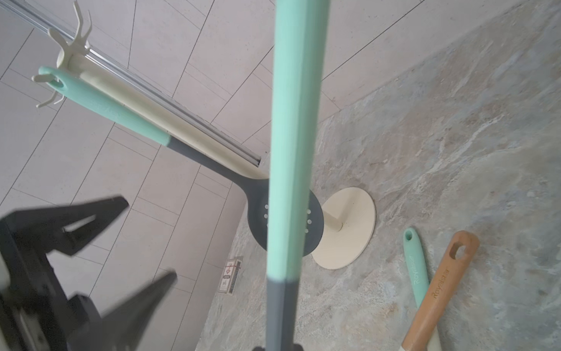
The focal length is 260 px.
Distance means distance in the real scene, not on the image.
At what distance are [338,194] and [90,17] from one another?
2.300ft

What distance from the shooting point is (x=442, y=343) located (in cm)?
25.2

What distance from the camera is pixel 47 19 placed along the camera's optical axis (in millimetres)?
711

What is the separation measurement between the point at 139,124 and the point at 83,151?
60.7cm

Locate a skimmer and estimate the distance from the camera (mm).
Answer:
[109, 112], 258 mm

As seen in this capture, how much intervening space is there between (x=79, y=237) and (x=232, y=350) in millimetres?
445

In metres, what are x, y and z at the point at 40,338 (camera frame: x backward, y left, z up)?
(-0.175, 0.179, -0.113)

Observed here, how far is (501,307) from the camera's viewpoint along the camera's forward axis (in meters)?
0.231

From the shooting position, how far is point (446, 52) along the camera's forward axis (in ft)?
1.452

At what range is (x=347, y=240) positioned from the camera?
416 millimetres

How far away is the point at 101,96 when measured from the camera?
0.828ft

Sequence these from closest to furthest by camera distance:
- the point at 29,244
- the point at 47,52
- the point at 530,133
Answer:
1. the point at 29,244
2. the point at 530,133
3. the point at 47,52

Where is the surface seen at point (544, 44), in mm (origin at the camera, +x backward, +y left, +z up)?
(-324, -303, 138)

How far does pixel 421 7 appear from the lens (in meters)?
0.427

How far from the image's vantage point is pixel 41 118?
684 mm

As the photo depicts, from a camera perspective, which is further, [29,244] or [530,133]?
[530,133]

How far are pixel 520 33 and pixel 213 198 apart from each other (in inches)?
30.94

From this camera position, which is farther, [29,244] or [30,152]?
[30,152]
